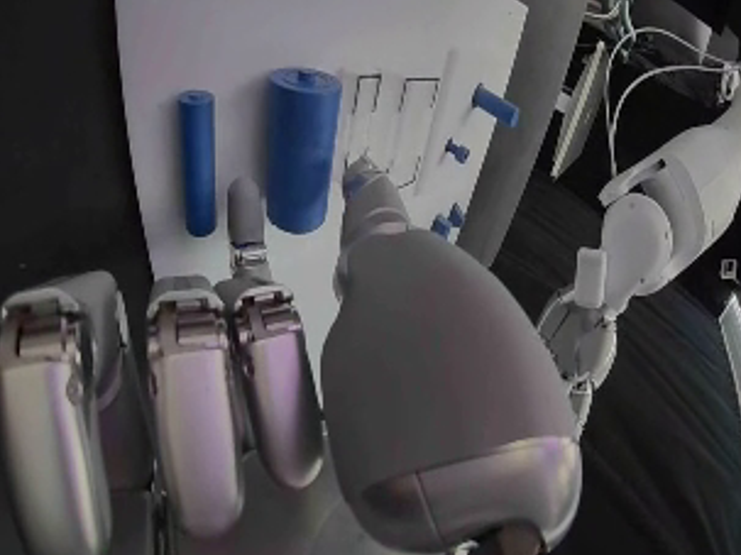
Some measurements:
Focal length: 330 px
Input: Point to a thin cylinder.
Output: 196,160
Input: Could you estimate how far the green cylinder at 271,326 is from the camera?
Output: The camera can't see the green cylinder from here.
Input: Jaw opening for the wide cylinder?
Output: About 3.0 cm.
